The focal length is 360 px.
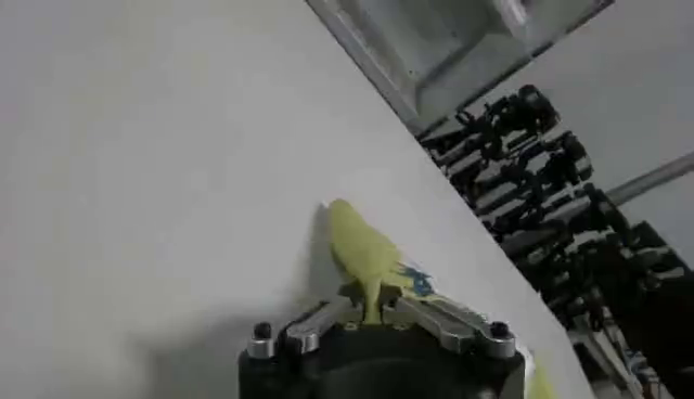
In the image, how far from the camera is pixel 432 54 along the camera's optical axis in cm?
130.3

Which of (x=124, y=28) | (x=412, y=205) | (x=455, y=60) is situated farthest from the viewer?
(x=455, y=60)

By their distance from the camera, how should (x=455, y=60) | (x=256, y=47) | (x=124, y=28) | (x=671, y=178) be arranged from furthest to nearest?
(x=671, y=178), (x=455, y=60), (x=256, y=47), (x=124, y=28)

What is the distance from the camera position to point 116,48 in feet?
0.620

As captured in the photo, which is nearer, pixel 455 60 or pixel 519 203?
pixel 455 60

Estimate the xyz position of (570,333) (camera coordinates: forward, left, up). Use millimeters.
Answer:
(1487, -934, -541)

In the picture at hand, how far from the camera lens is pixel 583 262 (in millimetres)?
1501

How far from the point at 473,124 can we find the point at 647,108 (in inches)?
33.99

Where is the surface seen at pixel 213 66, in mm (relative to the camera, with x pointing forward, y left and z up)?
(252, 96, 97)

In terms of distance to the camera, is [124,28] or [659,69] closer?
[124,28]

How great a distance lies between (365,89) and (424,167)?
6.01 inches

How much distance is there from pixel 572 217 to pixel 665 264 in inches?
22.40

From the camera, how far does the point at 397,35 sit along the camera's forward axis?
1.288 m

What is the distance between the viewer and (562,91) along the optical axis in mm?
1516

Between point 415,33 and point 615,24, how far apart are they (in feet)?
2.587

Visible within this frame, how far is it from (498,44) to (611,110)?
855 mm

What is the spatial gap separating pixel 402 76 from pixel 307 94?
0.955 metres

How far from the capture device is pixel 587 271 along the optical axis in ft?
4.846

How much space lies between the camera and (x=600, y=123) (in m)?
1.572

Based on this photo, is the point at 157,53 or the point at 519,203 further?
the point at 519,203

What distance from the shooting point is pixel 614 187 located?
5.699ft

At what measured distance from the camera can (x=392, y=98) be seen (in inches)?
39.56

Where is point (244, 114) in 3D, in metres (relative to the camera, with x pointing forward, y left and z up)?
(0.253, 0.073, 0.064)
